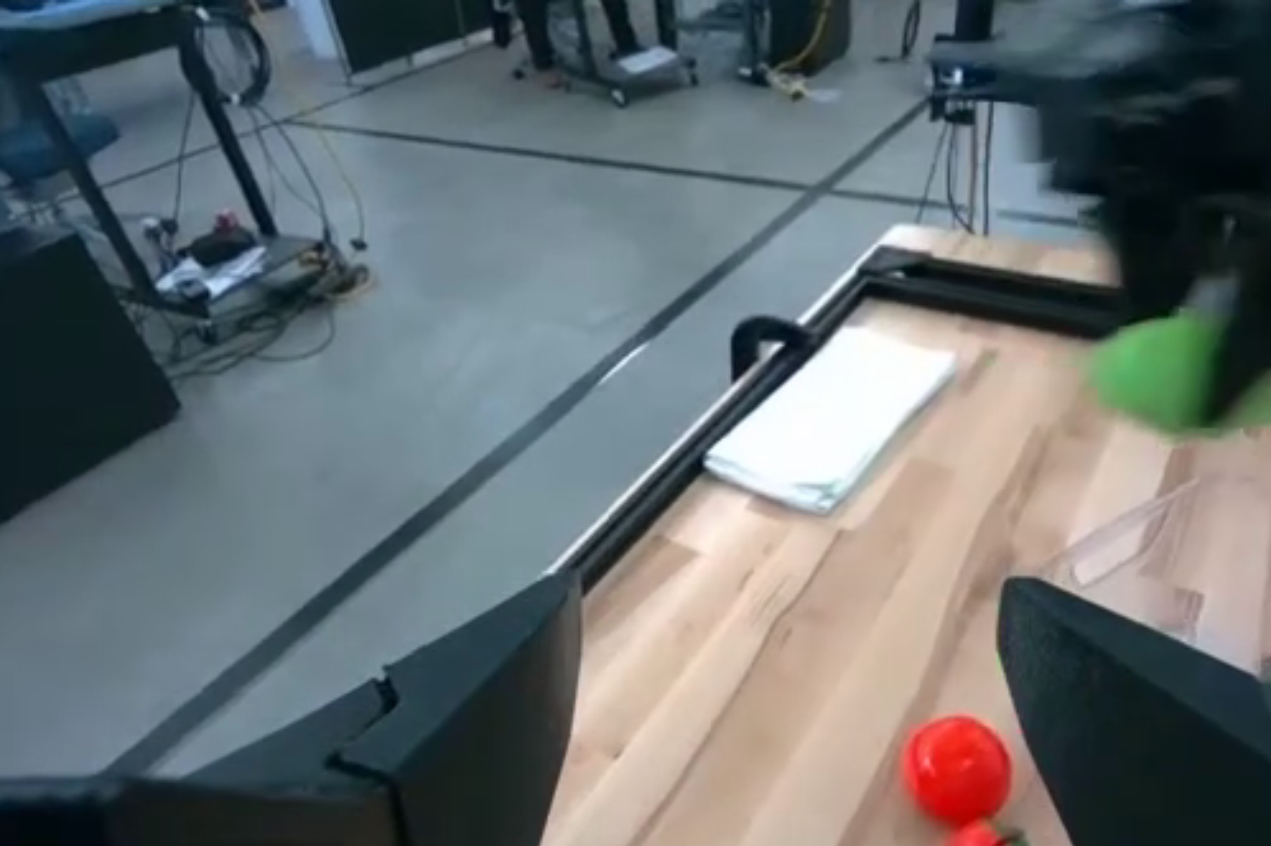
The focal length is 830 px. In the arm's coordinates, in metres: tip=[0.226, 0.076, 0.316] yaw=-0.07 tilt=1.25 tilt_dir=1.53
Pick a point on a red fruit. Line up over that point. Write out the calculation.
Red fruit: at (956, 760)
Going straight down, the gripper lands: below the image
Gap right in the image ≈ 0.072 m
Gap up in the image ≈ 0.143 m
Image right, in the arm's axes = (cos(yaw), sin(yaw)) = (cos(-0.07), sin(-0.07)) = (0.998, -0.070)
Image up, in the arm's axes = (-sin(yaw), cos(yaw)) = (0.070, 0.998)
Move = gap right × image right + gap up × image up = 0.072 × (0.998, -0.070) + 0.143 × (0.070, 0.998) = (0.082, 0.138) m
Target = tip + move = (0.226, 0.076) + (0.082, 0.138) = (0.308, 0.214) m
Length of the move = √(0.082² + 0.138²) = 0.161 m
Lined up before the move (within 0.02 m)? 0.161 ≥ 0.02, so no
